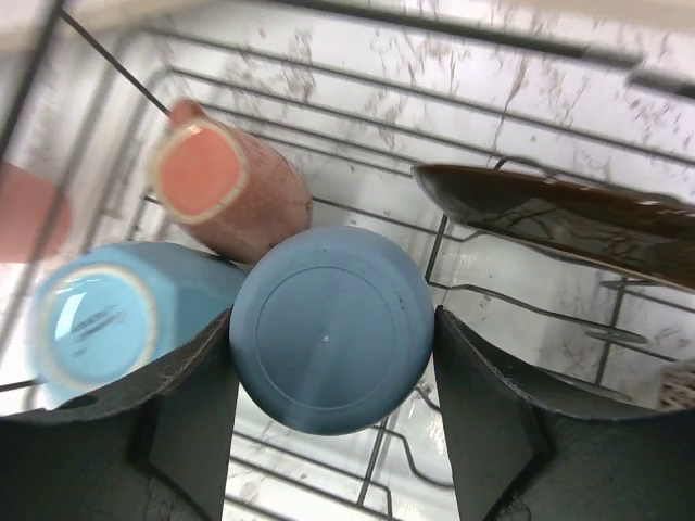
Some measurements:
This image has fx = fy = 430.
Does this frame include the pink mug? Answer: yep
Is there a dark plate in view? Answer: yep
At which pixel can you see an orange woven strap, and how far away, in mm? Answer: I don't see an orange woven strap.
How far away does the upturned blue cup at [326, 364] sit from the point where this was shot, in mm? Answer: roughly 111 mm
